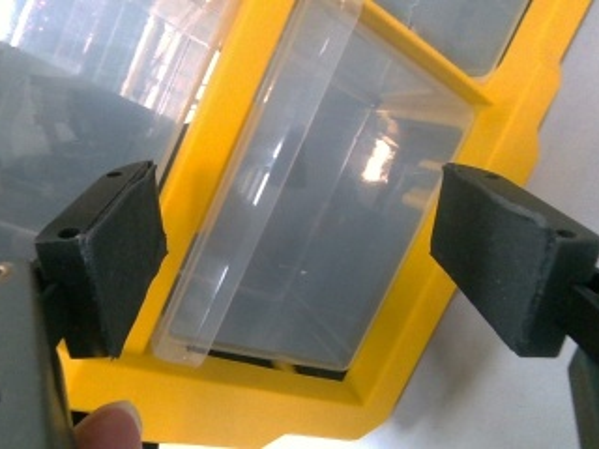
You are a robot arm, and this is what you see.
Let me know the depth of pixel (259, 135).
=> about 114 millimetres
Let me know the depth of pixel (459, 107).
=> about 150 millimetres
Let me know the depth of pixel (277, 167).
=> about 118 millimetres
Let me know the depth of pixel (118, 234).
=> about 79 millimetres
